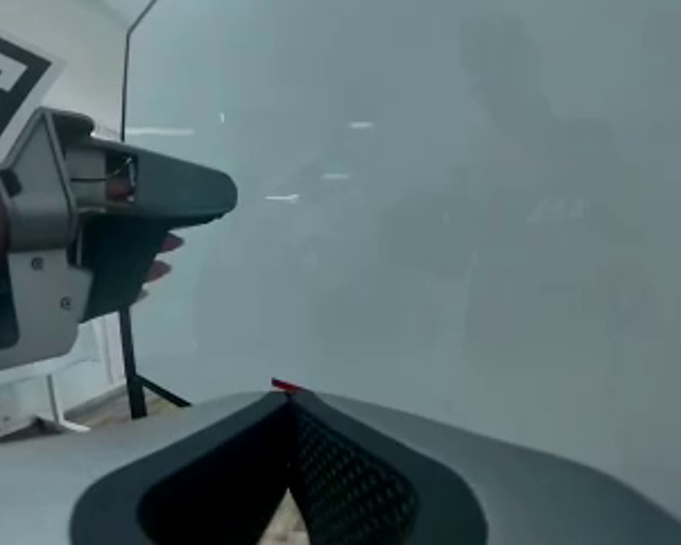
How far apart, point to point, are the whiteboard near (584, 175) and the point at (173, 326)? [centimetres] Best guess: 62.1 cm.
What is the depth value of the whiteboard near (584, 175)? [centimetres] About 22.0 cm from the camera.
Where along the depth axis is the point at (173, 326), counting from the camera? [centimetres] 57.6 cm from the camera.
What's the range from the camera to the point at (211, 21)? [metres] The point at (211, 21) sits about 0.439 m away.
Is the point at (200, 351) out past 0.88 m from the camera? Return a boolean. False
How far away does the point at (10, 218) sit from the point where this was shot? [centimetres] Close to 9.5 cm.
